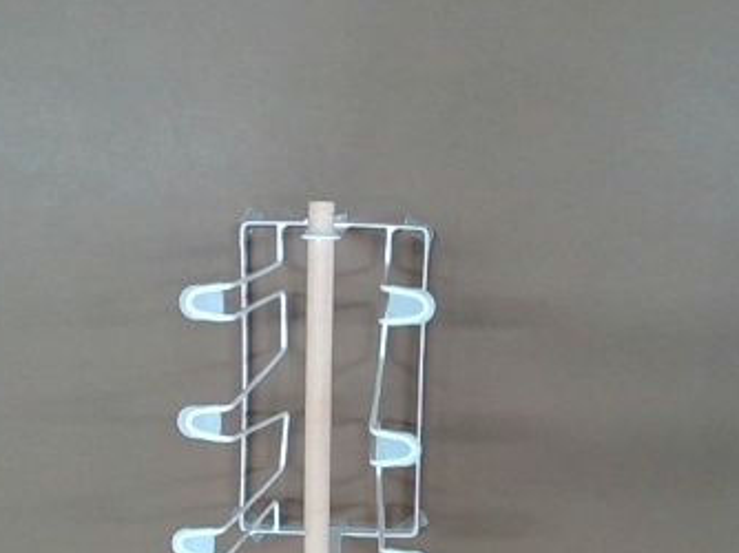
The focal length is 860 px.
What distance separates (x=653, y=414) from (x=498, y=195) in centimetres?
19.7

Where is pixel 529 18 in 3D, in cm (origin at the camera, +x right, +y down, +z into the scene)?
(11.0, -17.5, 60.6)

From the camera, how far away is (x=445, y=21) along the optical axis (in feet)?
1.990

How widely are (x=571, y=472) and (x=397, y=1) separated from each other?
359mm

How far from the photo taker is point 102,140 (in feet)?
2.017

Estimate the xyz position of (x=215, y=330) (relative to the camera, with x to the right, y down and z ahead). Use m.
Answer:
(-0.112, 0.040, 0.623)

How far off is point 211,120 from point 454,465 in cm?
30.4

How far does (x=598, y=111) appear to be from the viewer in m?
0.609

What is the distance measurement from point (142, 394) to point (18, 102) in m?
0.224

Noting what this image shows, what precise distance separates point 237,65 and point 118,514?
34.1 cm

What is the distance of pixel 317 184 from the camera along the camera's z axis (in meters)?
0.615

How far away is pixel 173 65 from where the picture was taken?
611 mm

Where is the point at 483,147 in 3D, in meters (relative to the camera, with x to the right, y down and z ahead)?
(0.079, -0.089, 0.612)

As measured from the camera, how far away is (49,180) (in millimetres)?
617

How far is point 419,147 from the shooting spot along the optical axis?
61.2cm

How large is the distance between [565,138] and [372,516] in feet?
1.009

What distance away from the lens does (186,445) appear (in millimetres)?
630

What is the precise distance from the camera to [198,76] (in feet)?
2.004
